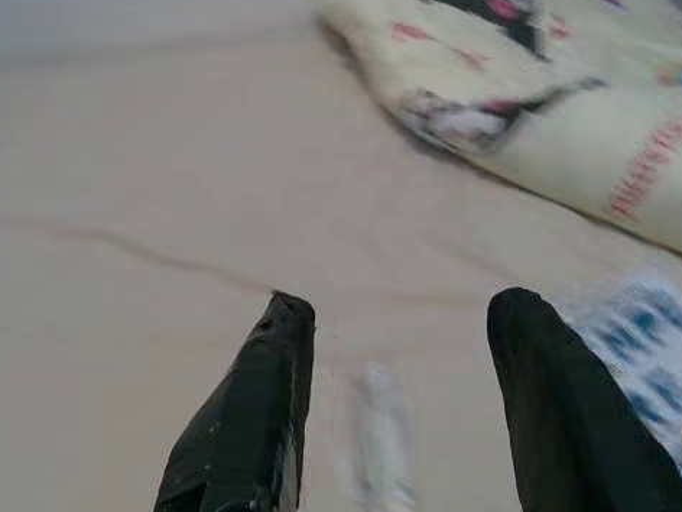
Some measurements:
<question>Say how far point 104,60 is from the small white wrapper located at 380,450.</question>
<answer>Best guess: 29 inches.</answer>
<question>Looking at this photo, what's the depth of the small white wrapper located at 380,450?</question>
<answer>The small white wrapper located at 380,450 sits about 19 inches away.</answer>
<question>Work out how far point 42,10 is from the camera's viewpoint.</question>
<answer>34 inches.</answer>
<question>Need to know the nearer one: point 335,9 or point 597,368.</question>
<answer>Point 597,368 sits closer.</answer>
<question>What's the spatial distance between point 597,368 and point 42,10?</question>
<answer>Roughly 39 inches.</answer>
